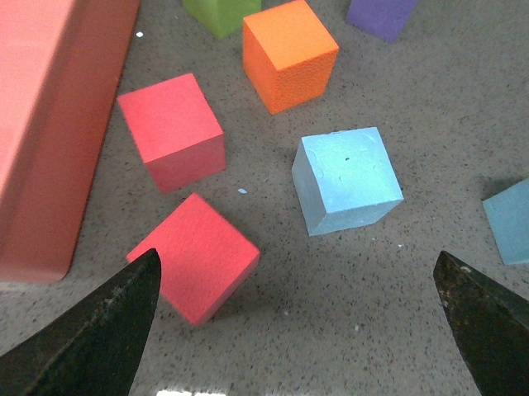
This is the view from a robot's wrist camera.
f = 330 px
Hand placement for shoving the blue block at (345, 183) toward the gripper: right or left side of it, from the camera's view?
Right
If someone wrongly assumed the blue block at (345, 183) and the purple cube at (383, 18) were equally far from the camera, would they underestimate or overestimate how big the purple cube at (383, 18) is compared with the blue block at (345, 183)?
Underestimate
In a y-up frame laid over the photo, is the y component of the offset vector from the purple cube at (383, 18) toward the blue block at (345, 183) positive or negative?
Negative
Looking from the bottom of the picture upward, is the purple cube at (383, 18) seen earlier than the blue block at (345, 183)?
No
